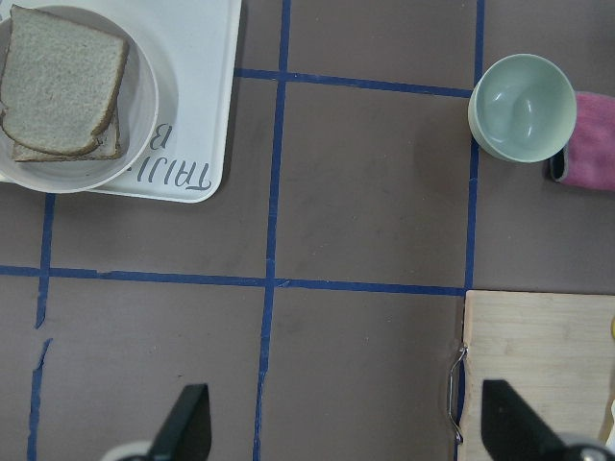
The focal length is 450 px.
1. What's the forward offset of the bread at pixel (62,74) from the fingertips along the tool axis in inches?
12.1
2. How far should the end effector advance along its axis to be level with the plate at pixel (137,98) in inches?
14.0
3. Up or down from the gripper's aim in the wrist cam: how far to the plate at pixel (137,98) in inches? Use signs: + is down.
-6.5
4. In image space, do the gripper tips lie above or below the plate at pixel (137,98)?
below
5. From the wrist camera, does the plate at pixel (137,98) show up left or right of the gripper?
left
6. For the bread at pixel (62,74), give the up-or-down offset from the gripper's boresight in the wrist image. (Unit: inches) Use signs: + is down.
-7.2
